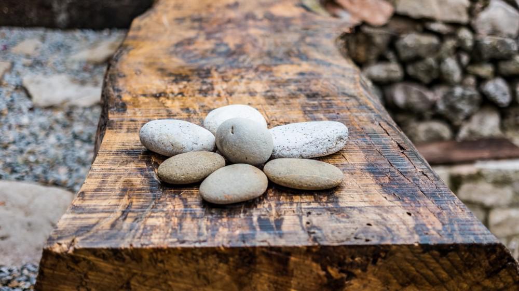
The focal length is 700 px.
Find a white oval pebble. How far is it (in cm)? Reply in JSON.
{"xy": [308, 139], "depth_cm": 83.8}
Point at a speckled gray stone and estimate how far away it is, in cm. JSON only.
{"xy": [175, 137], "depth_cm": 83.0}
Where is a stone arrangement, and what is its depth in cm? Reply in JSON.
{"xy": [245, 153], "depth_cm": 79.8}
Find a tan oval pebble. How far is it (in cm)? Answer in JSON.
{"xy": [303, 174], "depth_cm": 76.3}
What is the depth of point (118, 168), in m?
0.805
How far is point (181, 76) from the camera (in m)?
1.102
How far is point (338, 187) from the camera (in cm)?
77.6
